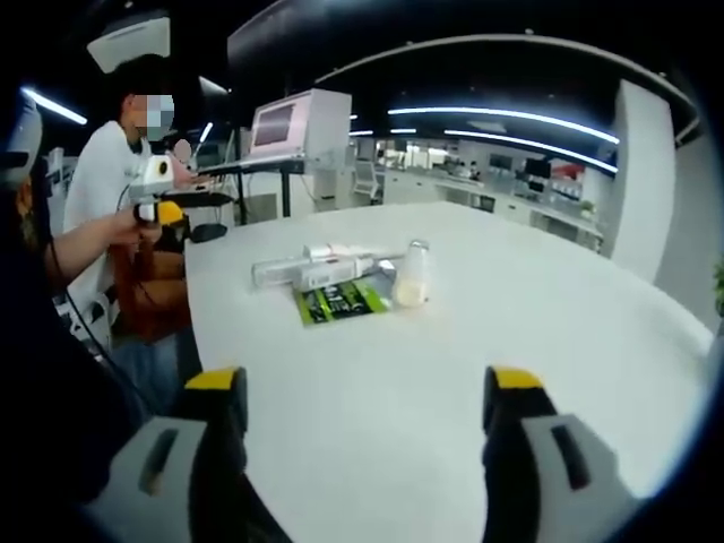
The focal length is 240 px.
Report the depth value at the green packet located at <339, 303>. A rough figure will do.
0.3 metres
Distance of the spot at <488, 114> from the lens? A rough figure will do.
3.5 metres
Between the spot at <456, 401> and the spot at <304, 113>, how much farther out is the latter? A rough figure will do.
0.5 metres
